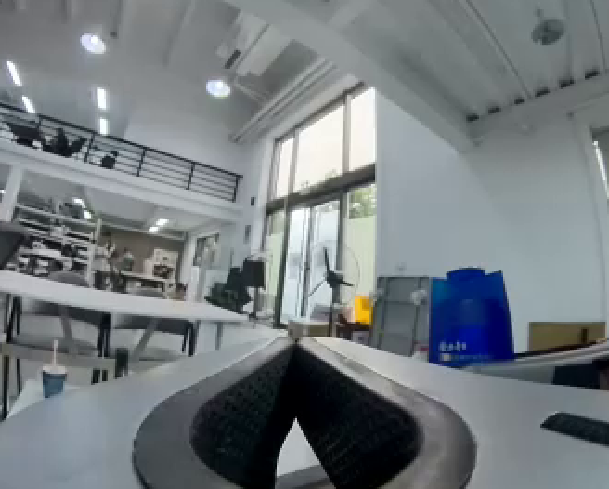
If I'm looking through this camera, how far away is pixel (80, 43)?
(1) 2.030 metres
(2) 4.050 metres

(2)

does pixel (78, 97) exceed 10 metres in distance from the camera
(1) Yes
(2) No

(2)

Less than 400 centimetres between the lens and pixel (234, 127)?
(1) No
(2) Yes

(1)

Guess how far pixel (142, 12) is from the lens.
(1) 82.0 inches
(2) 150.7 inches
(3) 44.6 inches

(2)

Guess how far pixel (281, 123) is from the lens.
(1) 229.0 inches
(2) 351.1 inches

(1)

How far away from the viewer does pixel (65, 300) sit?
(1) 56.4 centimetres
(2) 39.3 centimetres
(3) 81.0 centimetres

(3)

